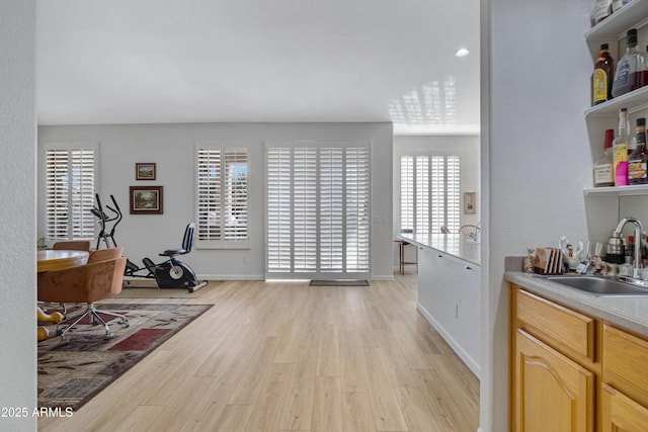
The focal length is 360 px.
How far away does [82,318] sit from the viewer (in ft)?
12.6

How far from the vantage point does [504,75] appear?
5.76ft

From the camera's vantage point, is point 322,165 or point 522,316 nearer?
point 522,316

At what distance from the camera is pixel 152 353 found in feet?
10.2

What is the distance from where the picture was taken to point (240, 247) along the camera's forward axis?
638 cm

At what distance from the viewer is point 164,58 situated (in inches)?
146

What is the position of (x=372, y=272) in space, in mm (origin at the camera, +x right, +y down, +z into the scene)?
(845, 996, 6289)

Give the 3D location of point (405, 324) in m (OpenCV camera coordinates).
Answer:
(0.88, 1.17, 3.87)

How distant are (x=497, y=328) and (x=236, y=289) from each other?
452 centimetres

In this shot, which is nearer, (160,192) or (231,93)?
(231,93)

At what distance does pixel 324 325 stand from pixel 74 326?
2.62 m

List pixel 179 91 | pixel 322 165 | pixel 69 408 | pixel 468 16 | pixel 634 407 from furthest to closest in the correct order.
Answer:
pixel 322 165
pixel 179 91
pixel 468 16
pixel 69 408
pixel 634 407

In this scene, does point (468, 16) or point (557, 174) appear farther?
point (468, 16)

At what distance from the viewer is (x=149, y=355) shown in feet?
10.0

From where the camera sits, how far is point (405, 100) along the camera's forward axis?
5117mm

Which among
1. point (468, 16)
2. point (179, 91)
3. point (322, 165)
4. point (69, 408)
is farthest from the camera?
point (322, 165)

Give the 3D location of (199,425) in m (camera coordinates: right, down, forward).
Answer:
(-0.71, 1.19, 2.04)

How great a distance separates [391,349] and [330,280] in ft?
10.2

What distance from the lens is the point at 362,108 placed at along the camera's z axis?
548 cm

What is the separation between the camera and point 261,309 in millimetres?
4504

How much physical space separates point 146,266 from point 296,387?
4.34 meters

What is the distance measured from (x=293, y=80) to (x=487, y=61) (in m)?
2.94

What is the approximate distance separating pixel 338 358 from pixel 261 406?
88cm
